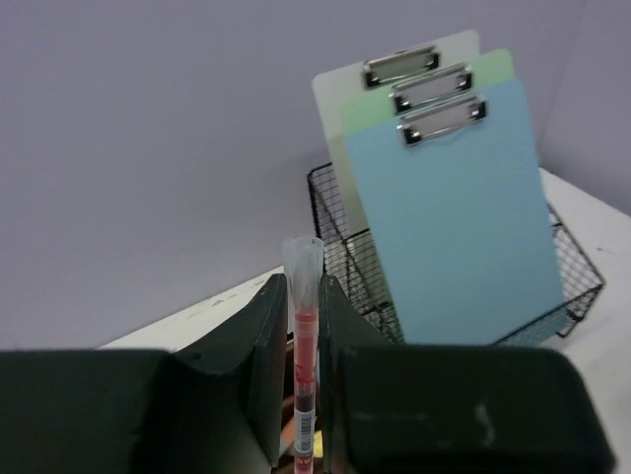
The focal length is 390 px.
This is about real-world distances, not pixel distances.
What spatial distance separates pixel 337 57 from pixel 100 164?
1.032ft

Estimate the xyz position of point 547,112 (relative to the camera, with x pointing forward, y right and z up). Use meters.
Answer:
(0.749, 0.451, 0.256)

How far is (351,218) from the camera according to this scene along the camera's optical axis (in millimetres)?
462

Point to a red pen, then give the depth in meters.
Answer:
(304,341), 0.141 meters

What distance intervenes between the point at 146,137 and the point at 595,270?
552 mm

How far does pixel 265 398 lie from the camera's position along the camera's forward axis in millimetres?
87

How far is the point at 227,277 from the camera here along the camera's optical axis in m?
0.619

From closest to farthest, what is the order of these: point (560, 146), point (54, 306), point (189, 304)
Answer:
1. point (54, 306)
2. point (189, 304)
3. point (560, 146)

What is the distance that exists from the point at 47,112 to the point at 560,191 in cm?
80.7

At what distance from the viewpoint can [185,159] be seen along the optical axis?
0.478 metres

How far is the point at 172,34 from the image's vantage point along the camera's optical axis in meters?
0.393

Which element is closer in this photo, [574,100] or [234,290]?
[234,290]

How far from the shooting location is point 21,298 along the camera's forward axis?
0.486 m

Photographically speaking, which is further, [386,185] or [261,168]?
[261,168]

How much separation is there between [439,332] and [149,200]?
38.2 cm

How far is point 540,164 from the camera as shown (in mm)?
824

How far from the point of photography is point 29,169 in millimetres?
405

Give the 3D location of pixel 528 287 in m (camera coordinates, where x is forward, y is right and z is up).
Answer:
(0.440, 0.243, -0.052)
